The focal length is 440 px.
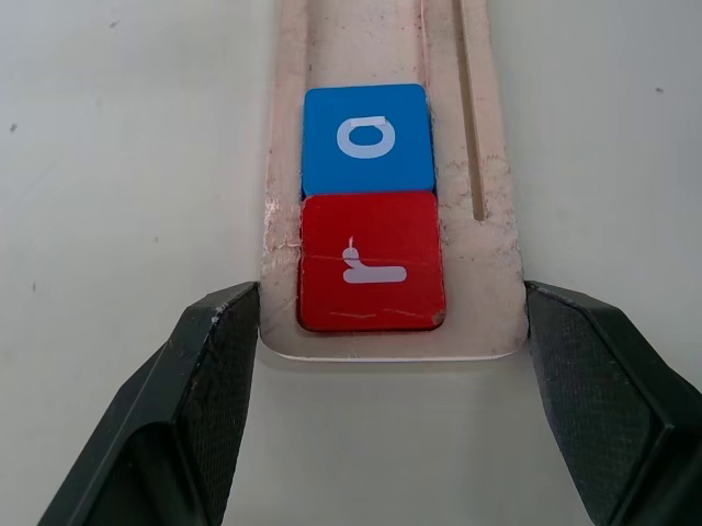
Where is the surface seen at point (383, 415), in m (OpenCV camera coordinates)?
(0.007, 0.032, 0.091)

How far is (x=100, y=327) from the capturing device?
99 mm

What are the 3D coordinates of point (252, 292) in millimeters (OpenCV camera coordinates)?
(-22, 6, 96)

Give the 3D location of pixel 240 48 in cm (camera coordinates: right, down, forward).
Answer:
(-3.2, -6.2, 12.3)

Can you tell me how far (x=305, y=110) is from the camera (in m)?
0.105

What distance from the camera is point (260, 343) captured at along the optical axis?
98mm

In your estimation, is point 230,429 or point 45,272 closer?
point 230,429

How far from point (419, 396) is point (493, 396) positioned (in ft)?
0.050

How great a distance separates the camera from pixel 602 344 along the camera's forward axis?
7.0 centimetres

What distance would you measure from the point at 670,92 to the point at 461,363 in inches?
3.49

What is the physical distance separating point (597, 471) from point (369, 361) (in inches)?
1.78

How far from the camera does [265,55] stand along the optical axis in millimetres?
123

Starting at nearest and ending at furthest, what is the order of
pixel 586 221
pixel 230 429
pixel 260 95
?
1. pixel 230 429
2. pixel 586 221
3. pixel 260 95

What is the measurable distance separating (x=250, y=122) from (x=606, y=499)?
11.3 cm

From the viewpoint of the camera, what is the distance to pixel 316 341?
9.2 cm

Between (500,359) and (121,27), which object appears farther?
(121,27)

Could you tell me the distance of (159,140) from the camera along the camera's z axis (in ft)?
0.370

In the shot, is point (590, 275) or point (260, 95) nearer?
point (590, 275)

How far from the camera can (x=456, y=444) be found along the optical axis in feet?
0.288

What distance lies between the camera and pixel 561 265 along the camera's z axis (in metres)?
0.094

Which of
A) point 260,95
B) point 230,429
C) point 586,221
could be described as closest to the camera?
point 230,429

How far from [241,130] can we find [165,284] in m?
0.045

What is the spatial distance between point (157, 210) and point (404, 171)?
0.201 feet
